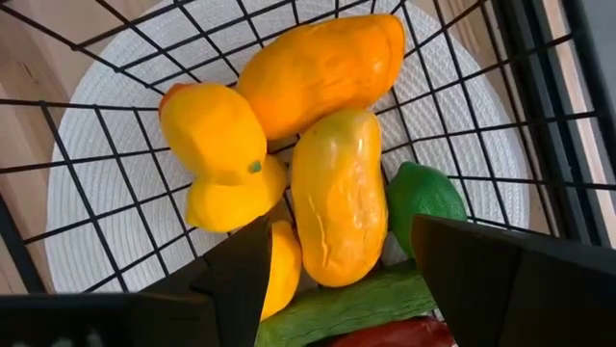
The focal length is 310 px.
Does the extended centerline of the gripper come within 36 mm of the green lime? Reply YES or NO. NO
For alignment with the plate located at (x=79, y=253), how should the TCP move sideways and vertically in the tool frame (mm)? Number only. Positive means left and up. 199, -90
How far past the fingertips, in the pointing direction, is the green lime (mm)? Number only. 81
